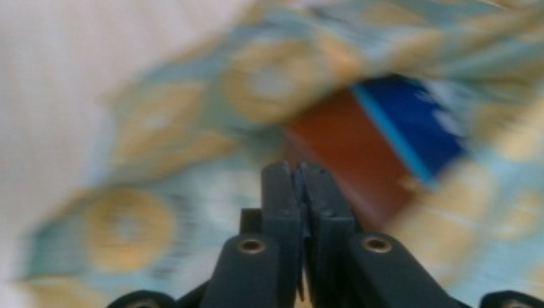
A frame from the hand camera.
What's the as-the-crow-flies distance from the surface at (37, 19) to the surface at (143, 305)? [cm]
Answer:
30.8
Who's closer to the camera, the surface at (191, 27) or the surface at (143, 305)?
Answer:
surface at (143, 305)
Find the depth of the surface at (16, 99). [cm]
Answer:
23.8
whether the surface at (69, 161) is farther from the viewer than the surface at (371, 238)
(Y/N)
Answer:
Y
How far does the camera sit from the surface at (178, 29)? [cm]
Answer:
27.3
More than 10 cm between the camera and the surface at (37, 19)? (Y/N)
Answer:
Y
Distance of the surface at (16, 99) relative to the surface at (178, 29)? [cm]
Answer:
12.8
